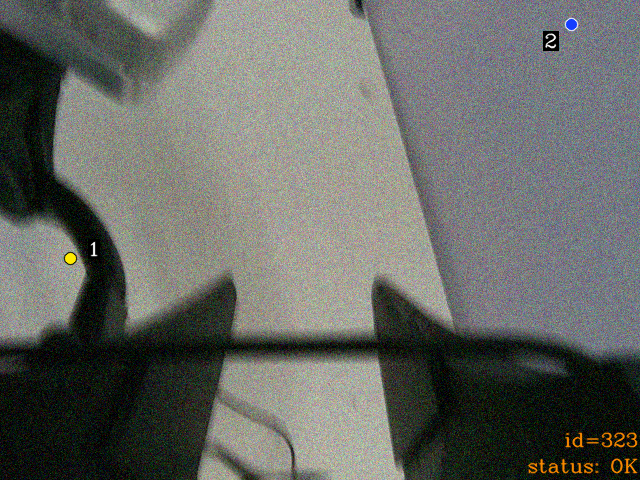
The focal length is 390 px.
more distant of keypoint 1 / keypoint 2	Keypoint 2
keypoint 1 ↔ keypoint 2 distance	58.8 cm
